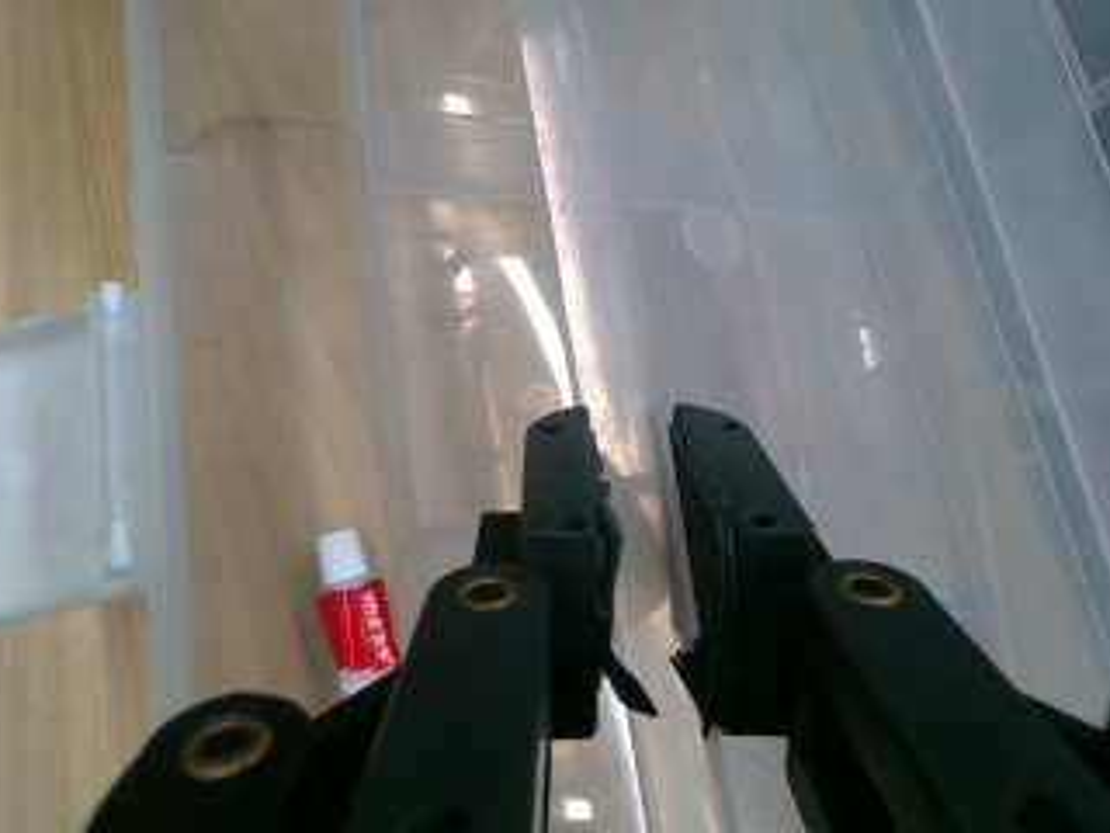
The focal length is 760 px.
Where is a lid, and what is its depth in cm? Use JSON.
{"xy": [36, 473], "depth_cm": 17.3}
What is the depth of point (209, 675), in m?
0.23
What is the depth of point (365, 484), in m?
0.27
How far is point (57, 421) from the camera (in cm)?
17.4
